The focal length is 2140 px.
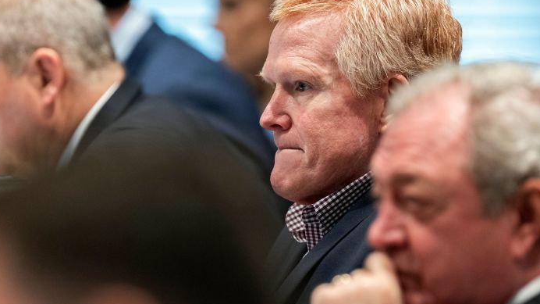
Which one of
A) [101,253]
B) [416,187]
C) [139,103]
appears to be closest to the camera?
[101,253]

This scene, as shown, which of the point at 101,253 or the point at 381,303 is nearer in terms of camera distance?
the point at 101,253

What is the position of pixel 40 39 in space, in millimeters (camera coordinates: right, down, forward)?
(-640, -313, 5948)

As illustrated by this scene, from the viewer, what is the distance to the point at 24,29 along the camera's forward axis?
595 centimetres

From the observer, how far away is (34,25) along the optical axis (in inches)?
235

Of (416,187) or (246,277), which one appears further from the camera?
(416,187)

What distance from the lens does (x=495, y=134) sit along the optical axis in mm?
3133

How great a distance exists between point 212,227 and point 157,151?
0.52ft

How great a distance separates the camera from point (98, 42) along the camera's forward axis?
20.1 feet

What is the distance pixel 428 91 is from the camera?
11.2 ft

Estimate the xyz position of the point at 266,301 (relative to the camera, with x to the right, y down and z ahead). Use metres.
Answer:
(0.00, 0.15, 2.18)

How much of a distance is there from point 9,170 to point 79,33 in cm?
45

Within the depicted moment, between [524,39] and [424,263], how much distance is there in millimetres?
9348

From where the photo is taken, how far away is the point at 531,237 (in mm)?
3171

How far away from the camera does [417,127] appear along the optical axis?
3.30 meters

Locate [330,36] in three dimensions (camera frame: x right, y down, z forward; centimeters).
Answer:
(13, -25, 469)

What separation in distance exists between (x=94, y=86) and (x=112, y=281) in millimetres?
4202

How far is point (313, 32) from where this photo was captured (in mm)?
4738

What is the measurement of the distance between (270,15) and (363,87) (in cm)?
52

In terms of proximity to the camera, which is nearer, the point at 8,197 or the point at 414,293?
the point at 8,197

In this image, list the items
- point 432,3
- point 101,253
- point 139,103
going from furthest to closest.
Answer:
point 139,103
point 432,3
point 101,253

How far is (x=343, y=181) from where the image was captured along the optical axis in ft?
15.7

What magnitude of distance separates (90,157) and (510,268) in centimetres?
99
